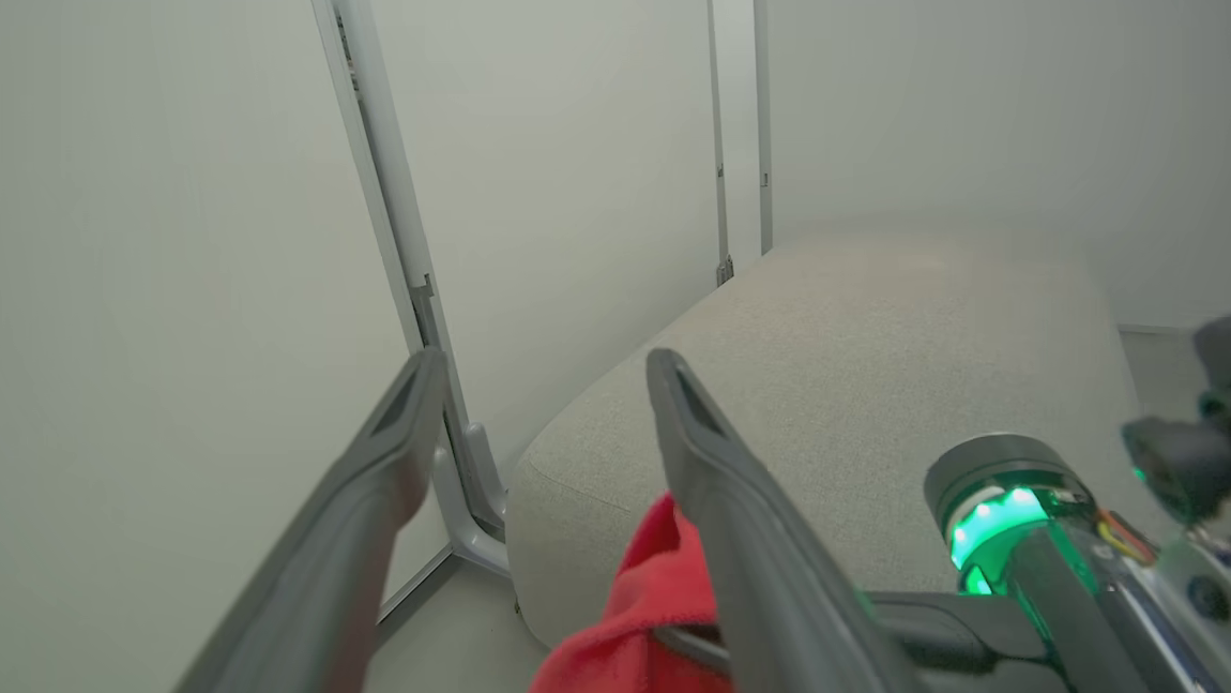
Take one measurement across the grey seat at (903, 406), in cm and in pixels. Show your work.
Physical size: about 65.6 cm
Endpoints: (521, 459), (1128, 375)
Size in the image = sqrt((1128 - 521)^2 + (459 - 375)^2) = 613 px
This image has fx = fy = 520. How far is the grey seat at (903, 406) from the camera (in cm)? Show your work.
Depth = focal length * physical size / size in the image = 520 * 65.6 / 613 = 55.6 cm
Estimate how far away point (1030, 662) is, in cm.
10.2
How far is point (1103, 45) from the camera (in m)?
0.889
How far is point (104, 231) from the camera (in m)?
0.459
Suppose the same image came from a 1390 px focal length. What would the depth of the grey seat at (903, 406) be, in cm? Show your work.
Depth = focal length * physical size / size in the image = 1390 * 65.6 / 613 = 148.8 cm
